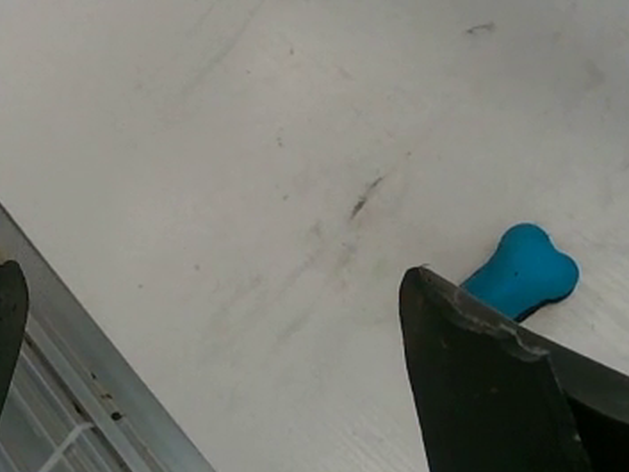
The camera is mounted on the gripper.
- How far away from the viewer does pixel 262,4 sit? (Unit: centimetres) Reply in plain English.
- The distance between the lens and pixel 262,4 is 42.7 cm.
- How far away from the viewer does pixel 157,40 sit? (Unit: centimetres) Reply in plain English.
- The distance between the lens and pixel 157,40 is 44.4 cm.
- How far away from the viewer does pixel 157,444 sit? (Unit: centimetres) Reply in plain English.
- The distance between the lens and pixel 157,444 is 39.6 cm.
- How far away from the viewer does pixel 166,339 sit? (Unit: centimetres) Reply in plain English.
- The distance between the lens and pixel 166,339 is 40.2 cm.
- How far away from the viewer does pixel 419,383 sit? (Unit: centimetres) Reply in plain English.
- The distance between the lens and pixel 419,383 is 14.0 cm.
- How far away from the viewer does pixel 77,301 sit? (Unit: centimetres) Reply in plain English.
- The distance between the lens and pixel 77,301 is 42.7 cm.
